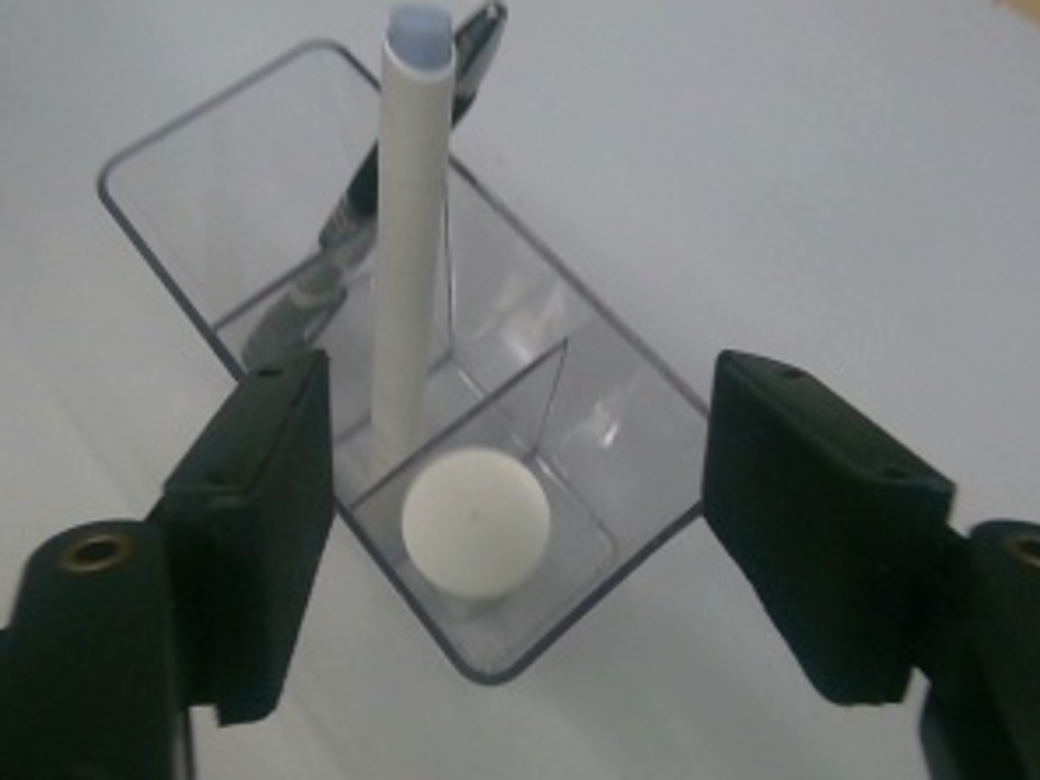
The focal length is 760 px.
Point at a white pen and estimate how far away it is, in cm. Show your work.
Pixel: (411, 239)
Edge pixels: (378, 239), (440, 244)
Size in pixels = sqrt((440 - 378)^2 + (244 - 239)^2) = 62 px
Actual size: about 1.2 cm
Distance from the camera = focal length * actual size / size in pixels = 760 * 1.2 / 62 = 14.7 cm
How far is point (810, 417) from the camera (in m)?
0.080
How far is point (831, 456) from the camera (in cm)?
7.4
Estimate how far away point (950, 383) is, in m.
0.244
